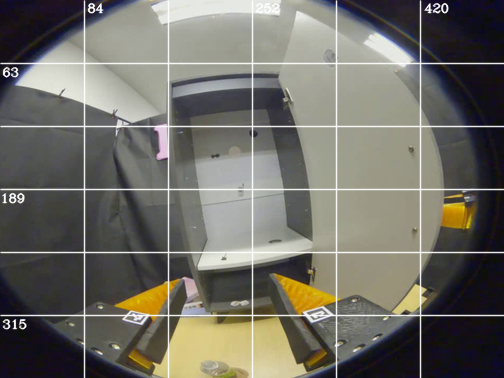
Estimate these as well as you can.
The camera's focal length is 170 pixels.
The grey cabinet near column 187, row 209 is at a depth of 17.0 inches.
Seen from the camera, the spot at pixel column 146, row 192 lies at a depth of 36.2 inches.
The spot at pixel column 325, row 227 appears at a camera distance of 15.5 inches.
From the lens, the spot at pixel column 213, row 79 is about 16.6 inches away.
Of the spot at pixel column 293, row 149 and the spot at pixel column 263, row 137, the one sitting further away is the spot at pixel column 263, row 137.
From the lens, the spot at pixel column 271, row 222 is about 28.8 inches away.
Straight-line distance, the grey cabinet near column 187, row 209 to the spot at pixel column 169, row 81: 18.9 inches.
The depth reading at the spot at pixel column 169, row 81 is 15.4 inches.
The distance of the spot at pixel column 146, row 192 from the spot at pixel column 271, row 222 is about 31.2 inches.
